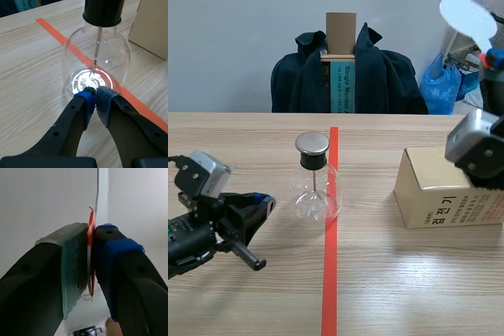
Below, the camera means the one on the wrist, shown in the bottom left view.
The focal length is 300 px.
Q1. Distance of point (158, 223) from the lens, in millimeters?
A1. around 2036 mm

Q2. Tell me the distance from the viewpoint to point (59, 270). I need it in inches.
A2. around 3.9 in

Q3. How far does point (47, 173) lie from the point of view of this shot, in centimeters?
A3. around 131.5 cm

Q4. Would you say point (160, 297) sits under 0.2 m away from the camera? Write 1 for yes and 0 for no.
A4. 1

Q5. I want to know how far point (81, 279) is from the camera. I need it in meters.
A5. around 0.123 m

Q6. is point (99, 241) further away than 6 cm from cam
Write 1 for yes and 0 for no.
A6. 1

